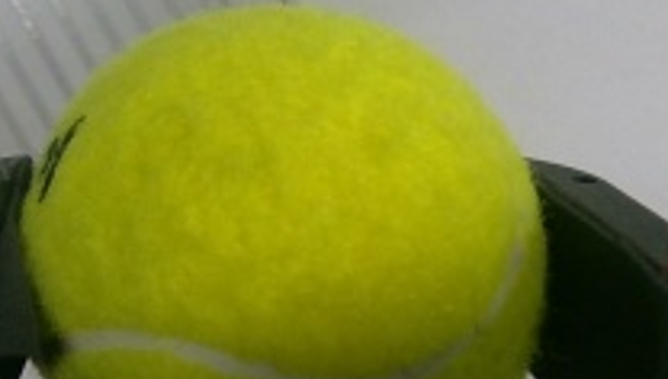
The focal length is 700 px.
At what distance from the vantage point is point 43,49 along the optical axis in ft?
0.683

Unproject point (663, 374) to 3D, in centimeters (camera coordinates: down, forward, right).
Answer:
(2.0, 7.9, 3.5)

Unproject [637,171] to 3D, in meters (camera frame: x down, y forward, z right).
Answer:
(-0.005, 0.247, 0.099)

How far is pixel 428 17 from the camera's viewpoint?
23.1 cm

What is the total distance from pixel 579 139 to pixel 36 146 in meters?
0.175

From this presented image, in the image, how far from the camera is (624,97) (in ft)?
0.803

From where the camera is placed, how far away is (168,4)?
21.4cm

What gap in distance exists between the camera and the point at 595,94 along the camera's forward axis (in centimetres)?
24.3

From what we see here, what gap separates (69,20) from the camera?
20.9 cm

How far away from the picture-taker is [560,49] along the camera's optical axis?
0.786ft

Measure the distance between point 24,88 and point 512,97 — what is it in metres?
0.155

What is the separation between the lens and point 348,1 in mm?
226

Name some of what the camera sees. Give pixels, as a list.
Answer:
- yellow tennis ball [287, 261]
